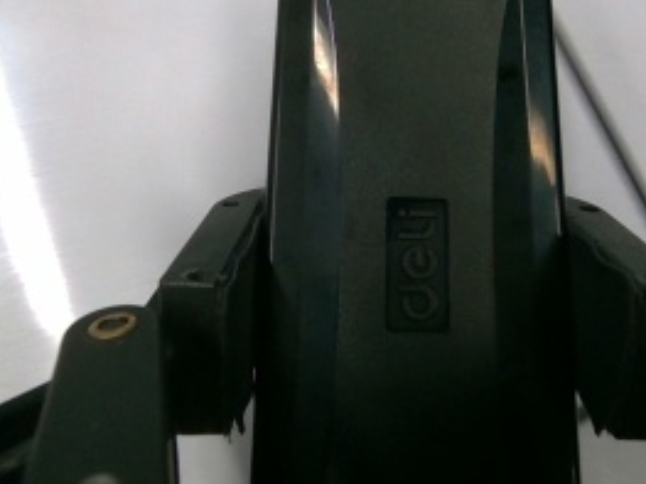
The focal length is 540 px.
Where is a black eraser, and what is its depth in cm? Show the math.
Position in the image: (416, 202)
Edge pixels: (268, 202), (561, 202)
Span in the image = 561 - 268 = 293 px
True span ≈ 4.2 cm
Distance from the camera = focal length * true span / span in the image = 540 * 4.2 / 293 = 7.7 cm
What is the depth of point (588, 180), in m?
0.126
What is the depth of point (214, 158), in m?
0.117
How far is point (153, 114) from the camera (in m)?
0.117
